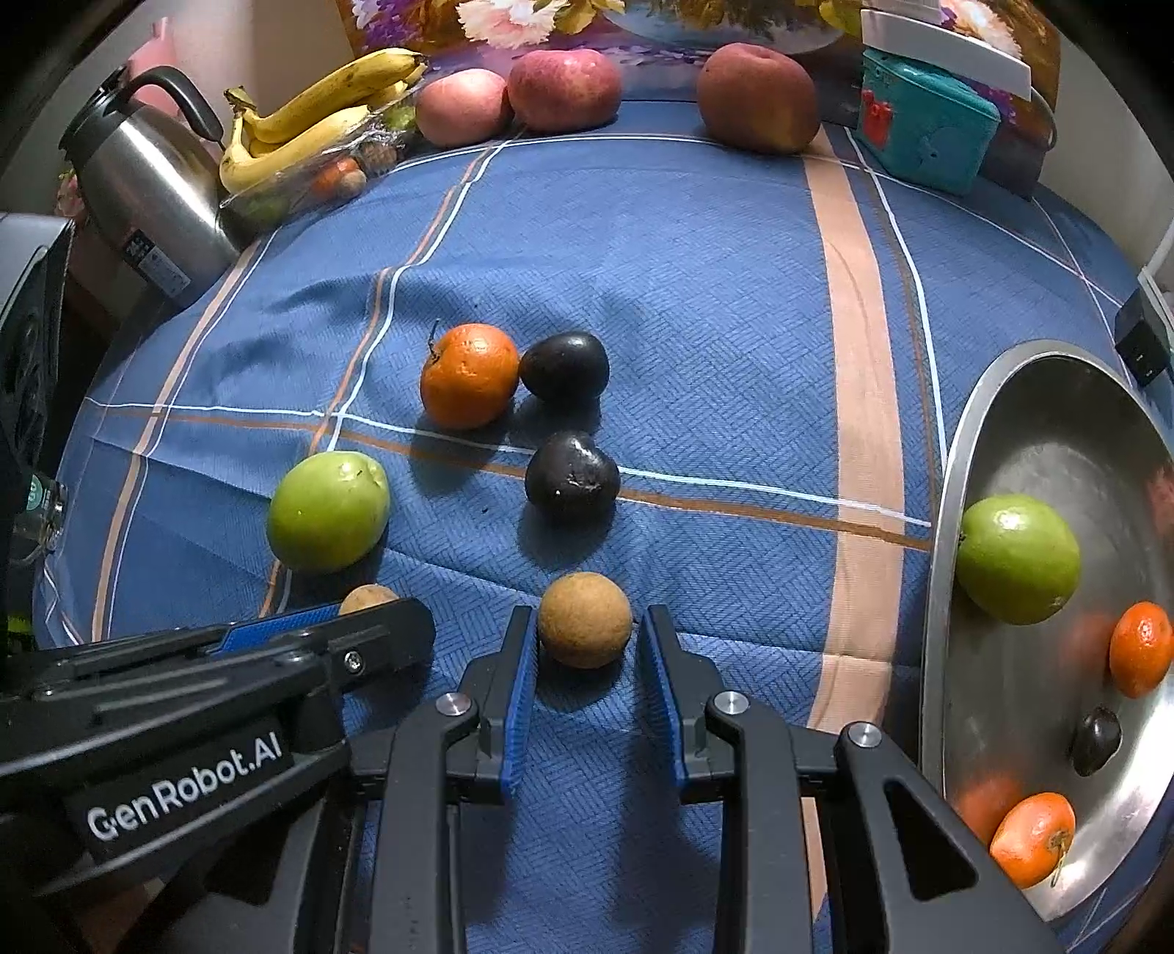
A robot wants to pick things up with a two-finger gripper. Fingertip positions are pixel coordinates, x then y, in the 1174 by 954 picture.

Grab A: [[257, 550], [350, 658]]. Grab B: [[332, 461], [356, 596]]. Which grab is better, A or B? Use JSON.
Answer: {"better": "B", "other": "slips"}

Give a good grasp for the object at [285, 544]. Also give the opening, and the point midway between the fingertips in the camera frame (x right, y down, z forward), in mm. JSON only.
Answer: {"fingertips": [[305, 454], [385, 625]], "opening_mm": 85, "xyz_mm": [-90, 9, 146]}

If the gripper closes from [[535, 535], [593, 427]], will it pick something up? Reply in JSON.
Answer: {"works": true}

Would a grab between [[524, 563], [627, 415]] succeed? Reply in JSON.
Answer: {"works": true}

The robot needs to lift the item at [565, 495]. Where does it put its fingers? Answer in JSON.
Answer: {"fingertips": [[505, 523], [643, 448]]}

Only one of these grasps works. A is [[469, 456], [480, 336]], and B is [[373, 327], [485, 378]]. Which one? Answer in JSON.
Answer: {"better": "A", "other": "finger_hits_object"}

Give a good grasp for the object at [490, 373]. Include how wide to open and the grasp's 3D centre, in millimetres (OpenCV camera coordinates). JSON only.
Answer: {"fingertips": [[412, 400], [646, 371]], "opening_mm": 87, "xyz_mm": [-23, -42, 152]}

